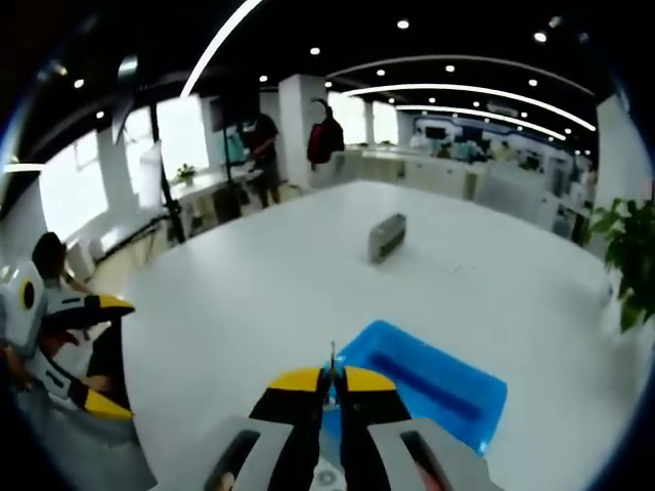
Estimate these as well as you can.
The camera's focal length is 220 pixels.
the point at x=297, y=107 range from camera	3.21 metres.
the point at x=252, y=159 distance to camera	2.02 metres.
the point at x=255, y=330–the point at x=297, y=107 distance	4.15 metres.
the point at x=451, y=181 depth (from camera)	2.11 metres.
depth to the point at x=468, y=298	0.31 metres.
shallower of the point at x=211, y=115 and the point at x=210, y=183	The point at x=211, y=115.
distance from camera to the point at x=255, y=330	0.29 metres.
